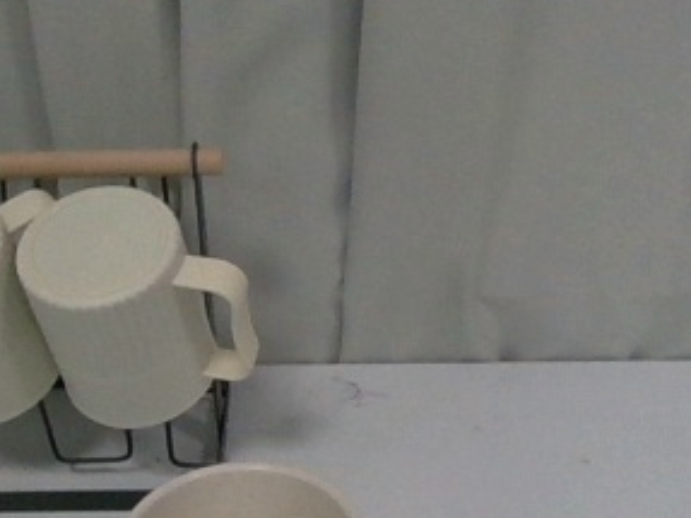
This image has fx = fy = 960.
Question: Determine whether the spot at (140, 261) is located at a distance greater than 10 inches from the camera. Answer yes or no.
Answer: yes

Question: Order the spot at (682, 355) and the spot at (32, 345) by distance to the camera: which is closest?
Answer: That's the spot at (32, 345).

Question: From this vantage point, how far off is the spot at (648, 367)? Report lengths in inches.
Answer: Close to 25.0 inches.

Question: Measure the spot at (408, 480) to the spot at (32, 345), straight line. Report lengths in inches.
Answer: They're about 8.4 inches apart.

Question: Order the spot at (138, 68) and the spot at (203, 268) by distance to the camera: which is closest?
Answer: The spot at (203, 268) is closer to the camera.

